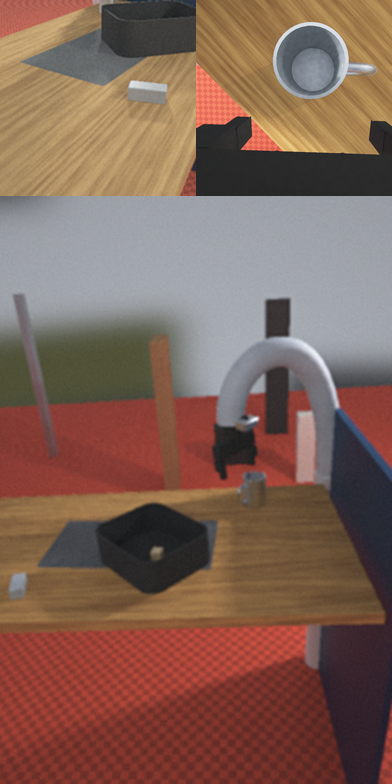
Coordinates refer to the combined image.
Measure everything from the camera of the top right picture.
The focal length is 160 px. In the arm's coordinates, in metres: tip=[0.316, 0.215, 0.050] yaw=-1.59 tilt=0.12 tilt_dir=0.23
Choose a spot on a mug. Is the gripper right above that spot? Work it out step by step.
Mug: pixel (314, 61)
Going straight down, the gripper lands at: (312, 111)
Error right in the picture ≈ 0.000 m
Error up in the picture ≈ 0.072 m
Picture right, in the arm's axes = (cos(yaw), sin(yaw)) = (cos(-1.59), sin(-1.59)) = (-0.019, -1.000)
Picture up, in the arm's axes = (-sin(yaw), cos(yaw)) = (1.000, -0.019)
Move = error right × picture right + error up × picture up = 0.000 × (-0.019, -1.000) + 0.072 × (1.000, -0.019) = (0.072, -0.001) m
Target = tip + move = (0.316, 0.215) + (0.072, -0.001) = (0.388, 0.214) m
Distance to move = √(0.072² + (-0.001)²) = 0.072 m
Lined up (within 0.02 m)? 0.072 ≥ 0.02, so no
